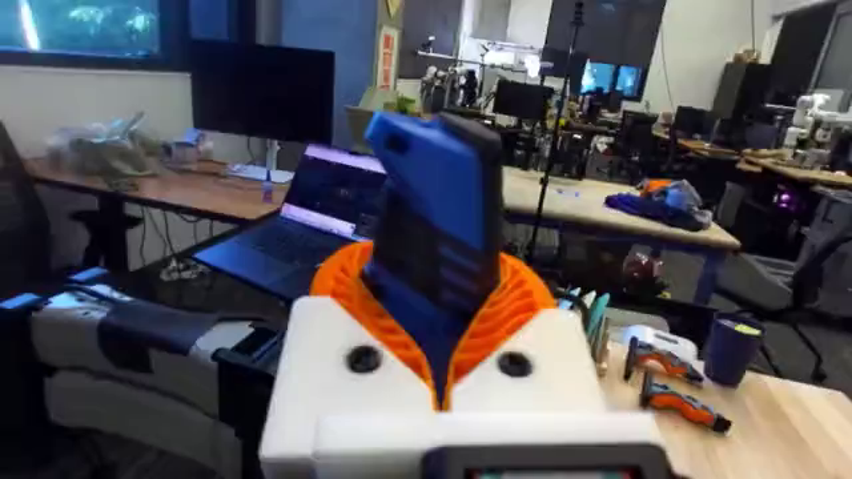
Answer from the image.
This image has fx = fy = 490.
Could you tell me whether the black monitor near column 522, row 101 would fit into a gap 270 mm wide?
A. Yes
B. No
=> B
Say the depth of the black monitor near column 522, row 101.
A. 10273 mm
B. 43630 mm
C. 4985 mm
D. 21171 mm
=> C
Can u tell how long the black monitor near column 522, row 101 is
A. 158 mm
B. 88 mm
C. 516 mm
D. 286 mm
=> C
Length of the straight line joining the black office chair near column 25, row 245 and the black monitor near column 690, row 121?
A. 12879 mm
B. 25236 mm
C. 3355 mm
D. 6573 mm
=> D
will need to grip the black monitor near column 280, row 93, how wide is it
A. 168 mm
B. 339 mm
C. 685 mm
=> B
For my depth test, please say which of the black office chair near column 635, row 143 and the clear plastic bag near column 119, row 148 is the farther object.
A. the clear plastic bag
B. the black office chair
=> B
